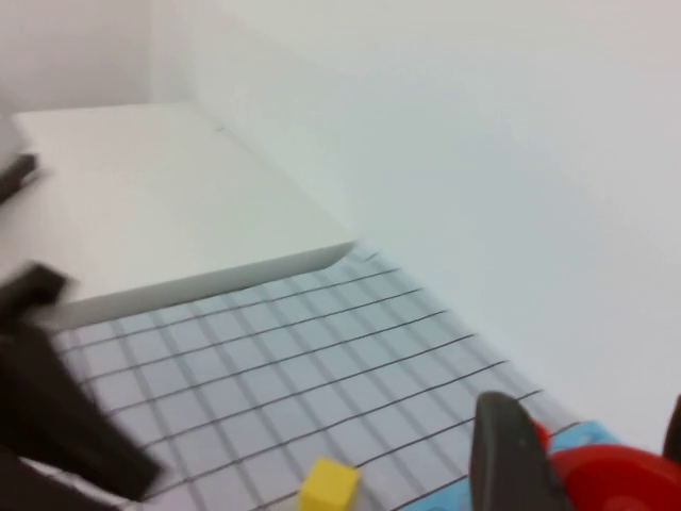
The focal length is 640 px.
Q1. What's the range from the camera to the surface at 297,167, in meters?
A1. Somewhere near 0.89 m.

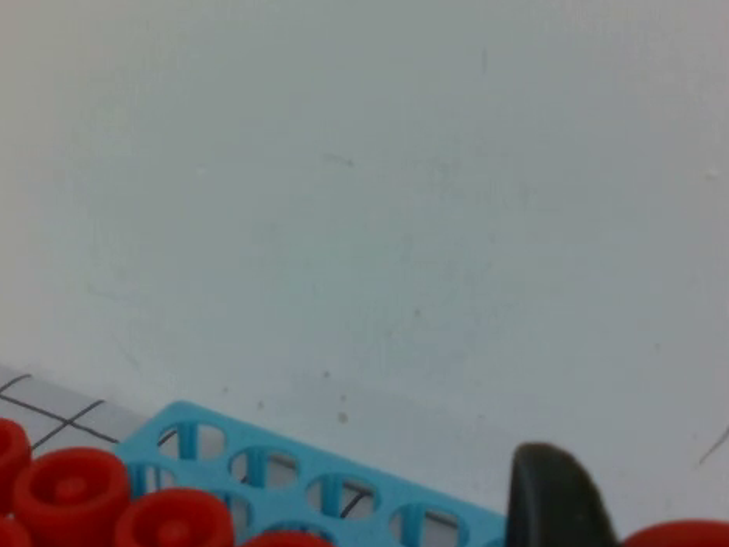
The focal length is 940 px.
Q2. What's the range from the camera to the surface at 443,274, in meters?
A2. Somewhere near 0.33 m.

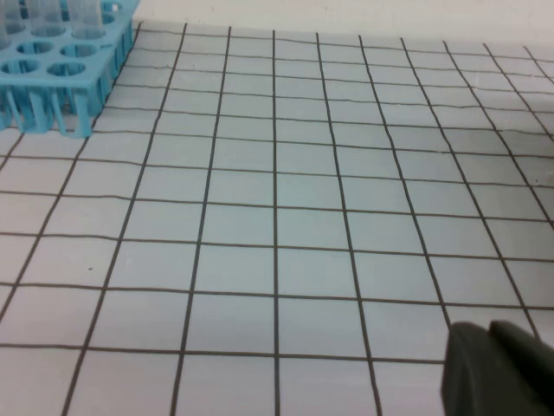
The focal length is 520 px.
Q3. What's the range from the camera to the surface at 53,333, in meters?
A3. Somewhere near 0.26 m.

